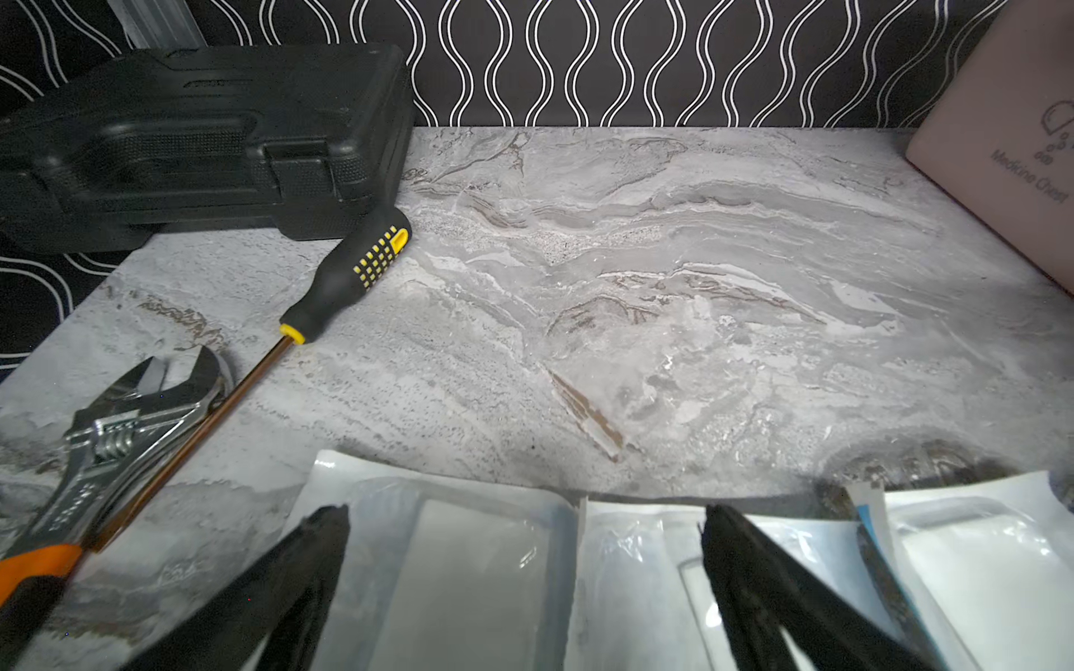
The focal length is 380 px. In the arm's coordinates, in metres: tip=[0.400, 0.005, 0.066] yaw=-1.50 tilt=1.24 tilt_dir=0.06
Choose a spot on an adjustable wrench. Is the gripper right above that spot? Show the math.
Adjustable wrench: at (115, 417)
Spot straight below the gripper: (527, 579)
Error right in the picture ≈ -0.173 m
Error up in the picture ≈ 0.052 m
Picture right, in the arm's axes = (cos(yaw), sin(yaw)) = (cos(-1.50), sin(-1.50)) = (0.071, -0.997)
Picture up, in the arm's axes = (-sin(yaw), cos(yaw)) = (0.997, 0.071)
Move = error right · picture right + error up · picture up = -0.173 · (0.071, -0.997) + 0.052 · (0.997, 0.071) = (0.040, 0.176) m
New position = tip + move = (0.400, 0.005) + (0.040, 0.176) = (0.440, 0.181) m
Length of the move = √(0.040² + 0.176²) = 0.180 m
Lined up (within 0.02 m)? 0.180 ≥ 0.02, so no
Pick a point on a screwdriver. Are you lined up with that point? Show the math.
Screwdriver: at (348, 274)
Spot straight below the gripper: (527, 579)
Error right in the picture ≈ -0.098 m
Error up in the picture ≈ 0.130 m
Picture right, in the arm's axes = (cos(yaw), sin(yaw)) = (cos(-1.50), sin(-1.50)) = (0.071, -0.997)
Picture up, in the arm's axes = (-sin(yaw), cos(yaw)) = (0.997, 0.071)
Move = error right · picture right + error up · picture up = -0.098 · (0.071, -0.997) + 0.130 · (0.997, 0.071) = (0.123, 0.107) m
New position = tip + move = (0.400, 0.005) + (0.123, 0.107) = (0.523, 0.112) m
Length of the move = √(0.123² + 0.107²) = 0.163 m
Lined up (within 0.02 m)? 0.163 ≥ 0.02, so no
